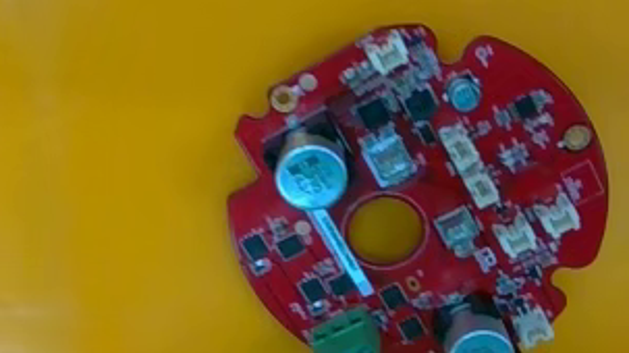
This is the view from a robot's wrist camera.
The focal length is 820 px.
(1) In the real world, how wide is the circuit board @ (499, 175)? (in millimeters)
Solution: 90 mm
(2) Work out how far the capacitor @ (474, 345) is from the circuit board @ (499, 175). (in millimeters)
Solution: 41 mm
